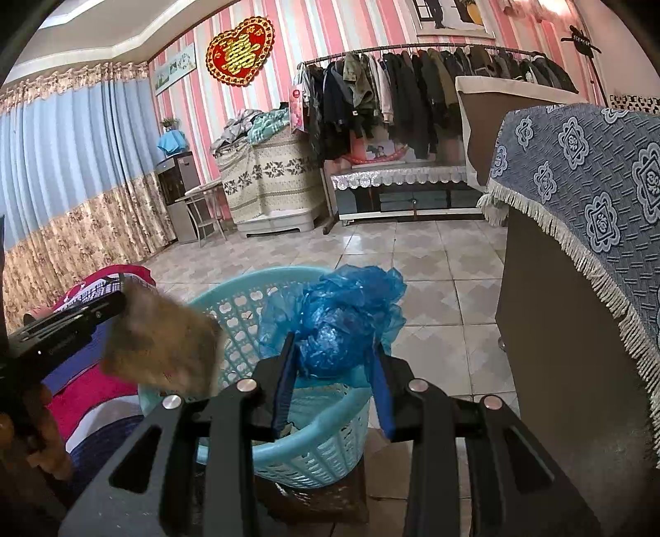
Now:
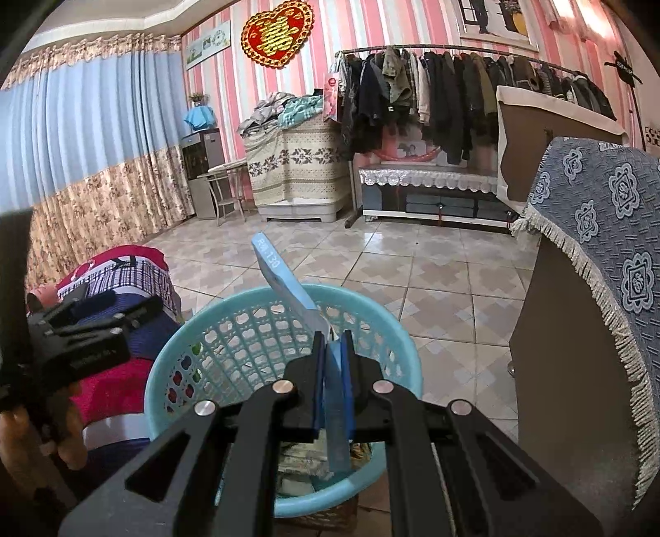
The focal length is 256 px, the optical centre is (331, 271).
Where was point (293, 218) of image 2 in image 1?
[272, 231]
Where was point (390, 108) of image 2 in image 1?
[354, 113]
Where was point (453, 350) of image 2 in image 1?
[441, 333]
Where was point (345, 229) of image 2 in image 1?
[323, 236]
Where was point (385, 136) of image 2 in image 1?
[352, 140]
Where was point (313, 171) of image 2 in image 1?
[287, 182]
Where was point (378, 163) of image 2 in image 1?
[348, 168]
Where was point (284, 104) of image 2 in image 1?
[252, 121]
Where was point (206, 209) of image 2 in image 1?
[186, 233]
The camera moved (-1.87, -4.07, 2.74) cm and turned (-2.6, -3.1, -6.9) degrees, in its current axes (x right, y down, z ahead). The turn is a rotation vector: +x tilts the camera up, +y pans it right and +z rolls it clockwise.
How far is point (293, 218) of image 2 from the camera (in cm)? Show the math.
Match in image 1: (272, 231)
Lens distortion: small
Corrected for the turn = (272, 231) rotated by (2.6, 3.1, 6.9) degrees = (292, 214)
Disparity in y = 214 − 218 = -4 px, too small to triangulate
Depth by eye ≈ 204.9 cm
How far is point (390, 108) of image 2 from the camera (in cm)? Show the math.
Match in image 1: (354, 113)
Lens distortion: too large to triangulate
Depth by eye ≈ 139.7 cm
